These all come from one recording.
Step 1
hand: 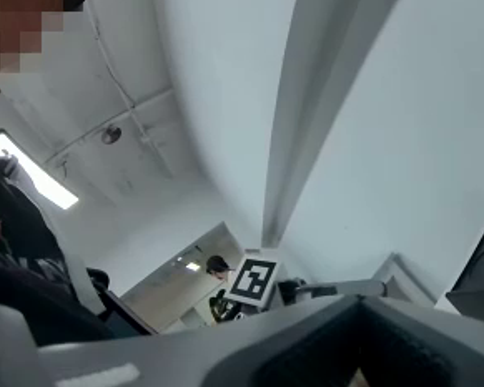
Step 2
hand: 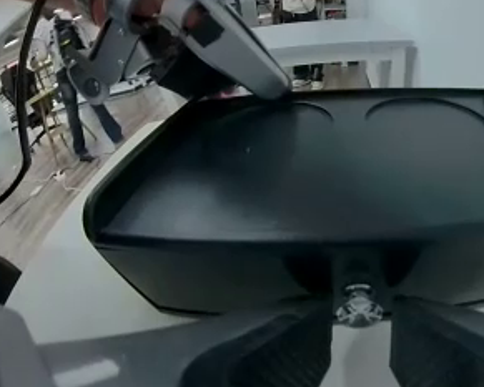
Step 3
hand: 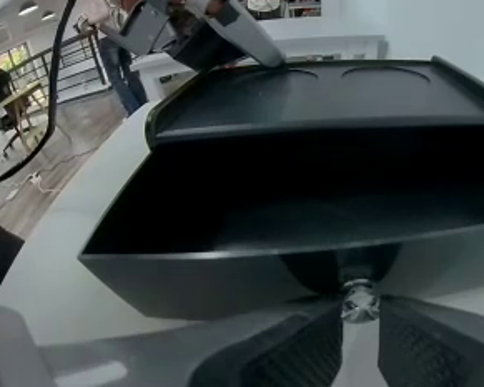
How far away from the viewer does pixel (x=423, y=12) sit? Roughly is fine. around 43 cm
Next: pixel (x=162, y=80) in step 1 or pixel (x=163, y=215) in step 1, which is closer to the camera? pixel (x=162, y=80) in step 1
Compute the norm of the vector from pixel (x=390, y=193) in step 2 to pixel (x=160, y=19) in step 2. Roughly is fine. around 19 cm
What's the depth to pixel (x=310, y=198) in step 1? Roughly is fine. around 148 cm
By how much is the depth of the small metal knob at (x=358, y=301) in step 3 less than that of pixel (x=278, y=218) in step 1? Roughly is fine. 233 cm
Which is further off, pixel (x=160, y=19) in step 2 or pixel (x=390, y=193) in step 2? pixel (x=160, y=19) in step 2
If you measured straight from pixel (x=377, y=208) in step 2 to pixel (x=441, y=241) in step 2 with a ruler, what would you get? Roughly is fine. around 3 cm
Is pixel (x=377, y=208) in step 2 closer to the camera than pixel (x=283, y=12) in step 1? yes
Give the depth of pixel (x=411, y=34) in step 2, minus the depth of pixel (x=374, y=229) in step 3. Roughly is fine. 54 cm
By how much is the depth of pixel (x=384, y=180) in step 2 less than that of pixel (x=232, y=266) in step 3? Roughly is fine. 2 cm
